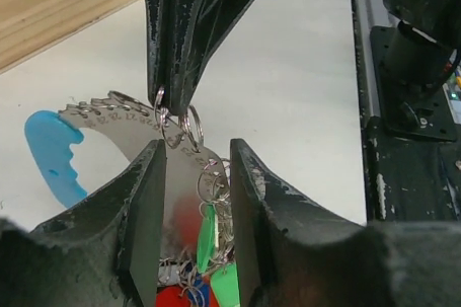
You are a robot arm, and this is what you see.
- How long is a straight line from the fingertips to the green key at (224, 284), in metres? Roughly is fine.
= 0.14
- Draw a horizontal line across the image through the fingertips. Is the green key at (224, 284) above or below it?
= below
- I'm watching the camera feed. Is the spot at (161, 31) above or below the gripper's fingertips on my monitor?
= above
